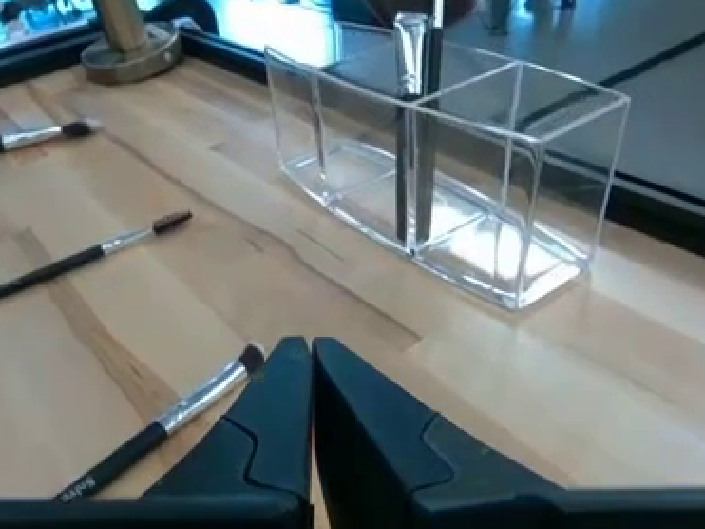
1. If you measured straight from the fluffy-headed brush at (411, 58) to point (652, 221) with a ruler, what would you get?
13.7cm
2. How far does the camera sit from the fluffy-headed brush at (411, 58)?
31.2cm
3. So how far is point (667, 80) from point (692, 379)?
267.6cm
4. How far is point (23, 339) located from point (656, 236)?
29.9cm
